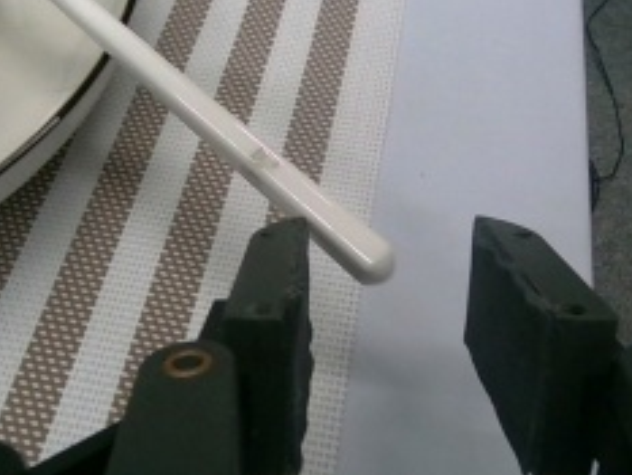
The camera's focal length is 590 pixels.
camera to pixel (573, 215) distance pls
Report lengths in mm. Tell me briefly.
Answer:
Roughly 149 millimeters from the viewpoint.
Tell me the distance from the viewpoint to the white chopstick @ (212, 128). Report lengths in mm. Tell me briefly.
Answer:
Maybe 99 millimeters.
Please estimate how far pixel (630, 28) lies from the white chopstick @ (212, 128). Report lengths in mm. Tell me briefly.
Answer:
Approximately 1195 millimeters.
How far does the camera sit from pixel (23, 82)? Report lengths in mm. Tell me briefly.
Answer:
Estimated at 160 millimeters.
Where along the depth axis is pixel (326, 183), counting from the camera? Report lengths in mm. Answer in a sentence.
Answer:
It's roughly 153 millimeters from the lens.
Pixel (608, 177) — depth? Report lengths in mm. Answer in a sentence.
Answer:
It's roughly 916 millimeters from the lens.
